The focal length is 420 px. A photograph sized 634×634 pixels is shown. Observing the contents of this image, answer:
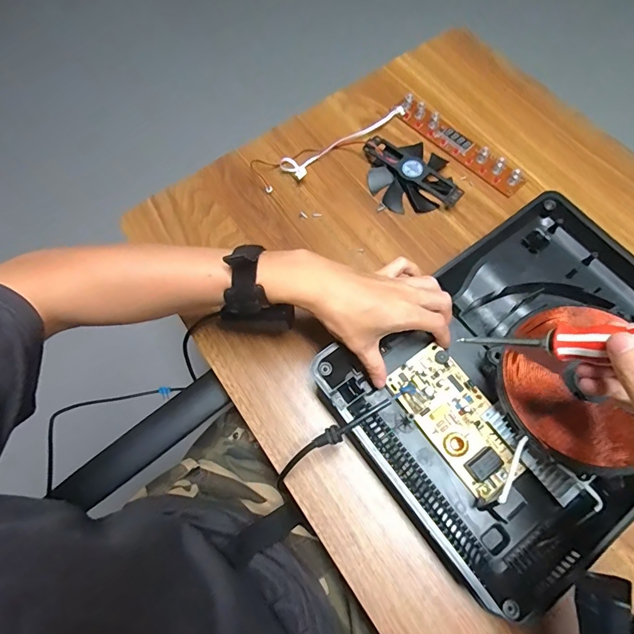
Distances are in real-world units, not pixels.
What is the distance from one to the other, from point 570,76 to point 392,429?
2.555 m

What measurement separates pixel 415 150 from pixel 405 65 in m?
0.160

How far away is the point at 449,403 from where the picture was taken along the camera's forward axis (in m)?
0.422

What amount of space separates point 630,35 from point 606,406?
2.503 meters

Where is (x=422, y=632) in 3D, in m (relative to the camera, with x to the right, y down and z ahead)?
(0.094, 0.280, 0.378)

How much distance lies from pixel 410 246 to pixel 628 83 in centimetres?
232.6

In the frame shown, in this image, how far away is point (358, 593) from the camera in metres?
0.393

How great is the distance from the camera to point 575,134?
594 millimetres

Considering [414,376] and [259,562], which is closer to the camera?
[414,376]

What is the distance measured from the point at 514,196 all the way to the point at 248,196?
34.7cm

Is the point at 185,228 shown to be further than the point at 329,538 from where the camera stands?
Yes

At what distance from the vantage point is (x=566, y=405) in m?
0.391

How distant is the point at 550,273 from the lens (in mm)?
467

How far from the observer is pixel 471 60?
0.630 m

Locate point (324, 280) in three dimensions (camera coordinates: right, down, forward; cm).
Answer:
(0.7, -3.2, 37.2)

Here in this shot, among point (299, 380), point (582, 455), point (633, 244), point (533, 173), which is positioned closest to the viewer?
point (582, 455)

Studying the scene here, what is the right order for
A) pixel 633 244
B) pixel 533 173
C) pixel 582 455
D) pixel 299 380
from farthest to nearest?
pixel 533 173
pixel 633 244
pixel 299 380
pixel 582 455

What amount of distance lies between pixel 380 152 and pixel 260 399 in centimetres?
34.9

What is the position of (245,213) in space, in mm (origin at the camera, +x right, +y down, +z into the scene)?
(-94, -136, 557)

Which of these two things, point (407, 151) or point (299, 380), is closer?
point (299, 380)

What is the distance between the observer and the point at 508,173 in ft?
1.782

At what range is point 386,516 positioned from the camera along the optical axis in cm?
41.3

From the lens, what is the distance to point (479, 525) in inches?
15.34
